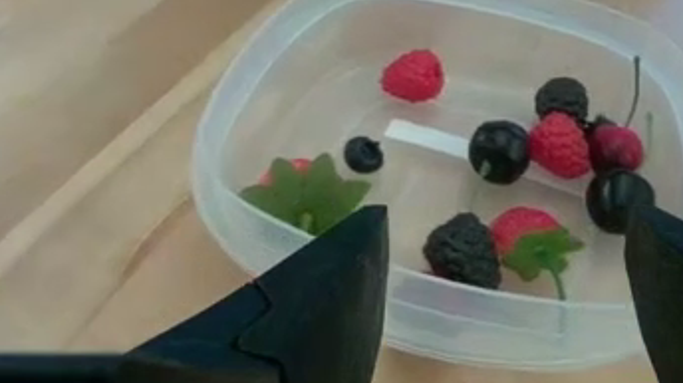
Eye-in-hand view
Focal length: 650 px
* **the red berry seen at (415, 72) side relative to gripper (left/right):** Left
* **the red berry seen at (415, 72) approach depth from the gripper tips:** 0.179 m
